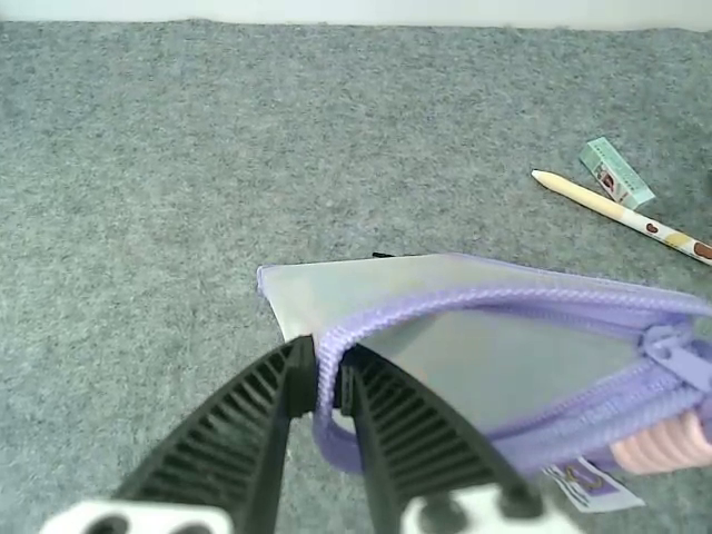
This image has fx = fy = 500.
From where this photo was taken, how far away is the surface at (698, 82), in centimetres? Leave out the unit.

36.2

Which object lies further away from the lens, the surface at (403, 385) or the surface at (97, 77)?

surface at (97, 77)

Is the distance from the camera to the surface at (253, 260) greater than the distance to the surface at (408, 89)? True or false?

False

Please give distance of the surface at (253, 260) from the surface at (97, 77). Report lengths in centimetres. Leave out the unit.

16.8

From the camera, how far is the surface at (602, 149), in centimetres? Leave out the unit.

33.3

need distance the surface at (228, 235) to the surface at (408, 89)
Report lengths in centimetres. Leave out the unit.

15.9

Measure how far the surface at (602, 149) and the surface at (403, 385) are from each other. Report lengths in centimetres. Leave out the unit.

29.1

How far does the surface at (228, 235) lie from the point of view of this shot, in centimetres? Leave out the unit.

29.6

